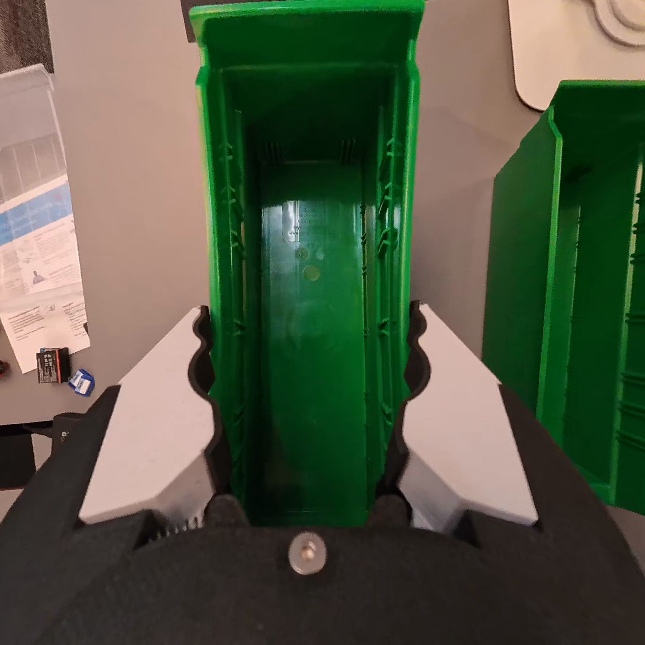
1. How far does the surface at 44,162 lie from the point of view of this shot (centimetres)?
The surface at 44,162 sits about 51.6 cm away.
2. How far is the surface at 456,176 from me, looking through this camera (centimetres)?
Somewhere near 31.3 cm.
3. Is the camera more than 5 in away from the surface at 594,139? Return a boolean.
True
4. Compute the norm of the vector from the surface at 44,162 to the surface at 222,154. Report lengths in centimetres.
Roughly 57.9 cm in a straight line.
